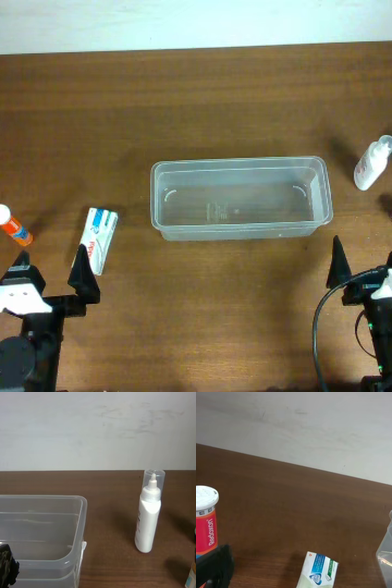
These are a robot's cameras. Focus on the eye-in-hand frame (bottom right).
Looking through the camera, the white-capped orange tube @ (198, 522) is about 0.16 metres away.
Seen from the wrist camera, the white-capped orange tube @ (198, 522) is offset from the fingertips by 0.11 metres left.
